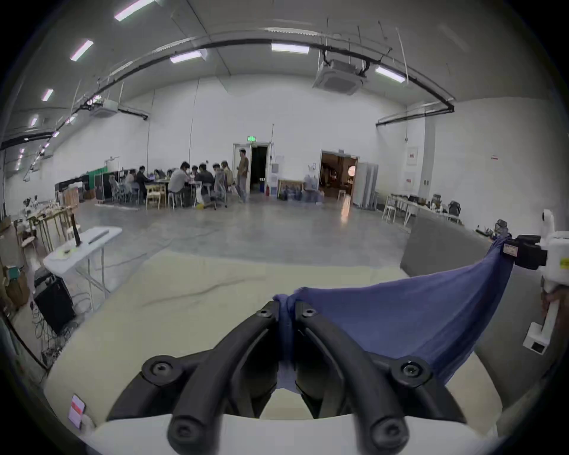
Input: At what distance from the camera does pixel (399, 102) appear, in feet?
Output: 17
Input: What's the distance to pixel (304, 109) from the camera position, in feet?
Output: 18
Input: Is pixel (343, 254) farther from the camera than pixel (380, 230)? Answer yes or no.
Output: No.
Input: From the viewpoint of this shot, is pixel (339, 222) under 30 ft away? Answer yes or no.
Output: Yes.
Input: Checking: how far is pixel (193, 231) from my camera right now, in feet?
Output: 9
Input: Estimate the distance between the camera and pixel (354, 108). [feet]
Output: 18
